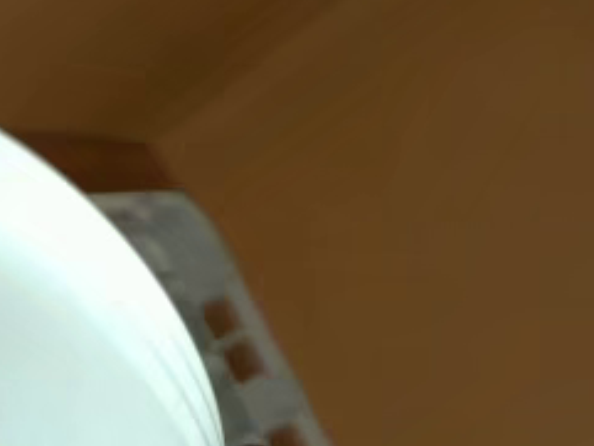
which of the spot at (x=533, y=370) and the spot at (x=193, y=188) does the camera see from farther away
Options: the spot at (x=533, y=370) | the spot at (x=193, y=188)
the spot at (x=193, y=188)
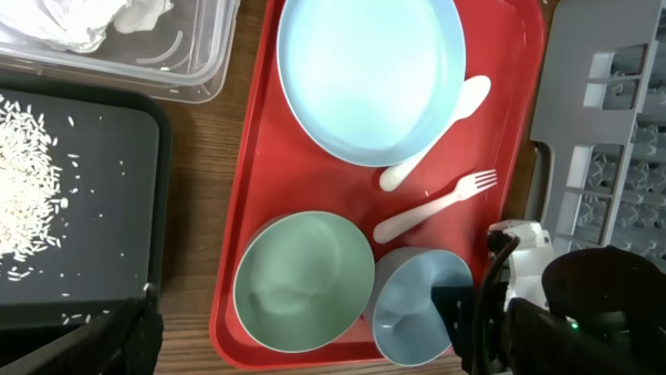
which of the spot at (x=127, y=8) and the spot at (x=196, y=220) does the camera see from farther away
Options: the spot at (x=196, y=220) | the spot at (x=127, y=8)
the spot at (x=196, y=220)
